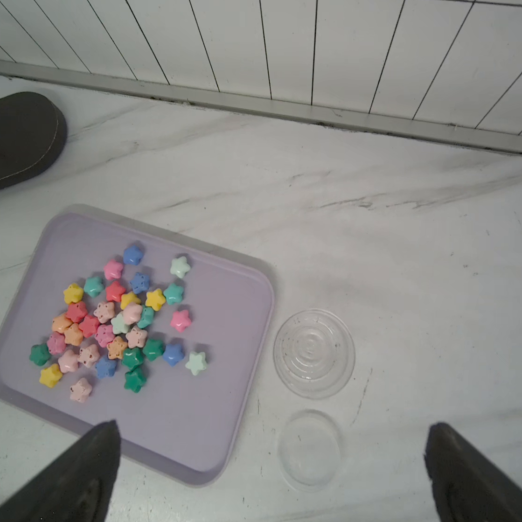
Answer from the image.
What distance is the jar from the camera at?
35.2 cm
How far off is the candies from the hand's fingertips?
31.8 cm
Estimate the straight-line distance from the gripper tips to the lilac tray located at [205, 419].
28.3 cm
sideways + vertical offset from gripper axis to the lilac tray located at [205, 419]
7.6 cm left; 21.0 cm down
